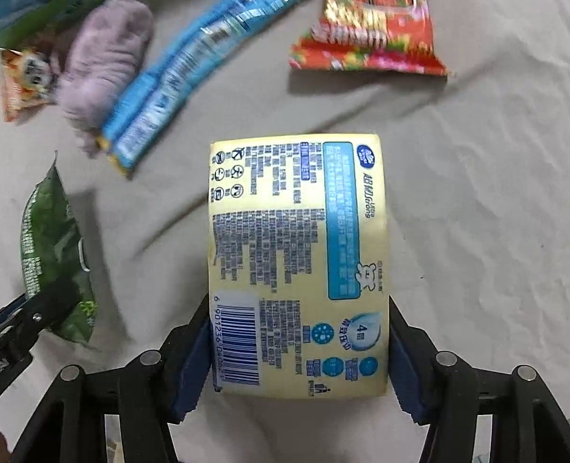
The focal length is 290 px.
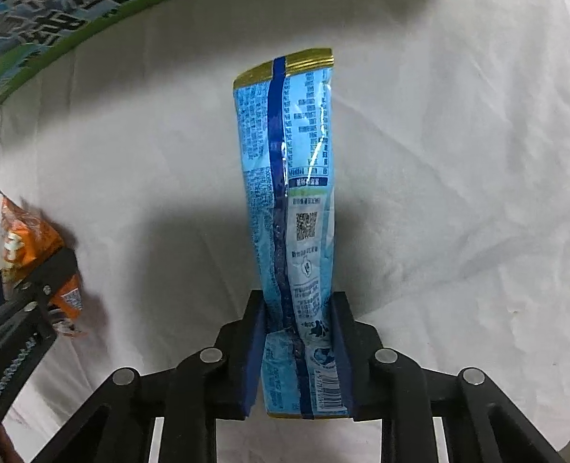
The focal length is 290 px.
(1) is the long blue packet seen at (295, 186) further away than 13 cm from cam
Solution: no
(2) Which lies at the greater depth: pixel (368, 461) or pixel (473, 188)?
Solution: pixel (368, 461)
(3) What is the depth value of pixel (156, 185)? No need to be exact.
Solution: 11 cm
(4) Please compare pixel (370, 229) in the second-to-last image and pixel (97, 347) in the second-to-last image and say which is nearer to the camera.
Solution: pixel (370, 229) in the second-to-last image
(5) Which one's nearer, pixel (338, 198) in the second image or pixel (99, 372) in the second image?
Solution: pixel (338, 198) in the second image
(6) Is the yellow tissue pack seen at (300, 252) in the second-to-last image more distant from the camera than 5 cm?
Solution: yes
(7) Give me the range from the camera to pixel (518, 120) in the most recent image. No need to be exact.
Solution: 8 cm
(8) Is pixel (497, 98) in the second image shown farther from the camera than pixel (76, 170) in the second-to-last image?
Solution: no
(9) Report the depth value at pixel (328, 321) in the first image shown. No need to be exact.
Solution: 8 cm
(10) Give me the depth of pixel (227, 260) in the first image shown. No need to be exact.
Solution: 9 cm
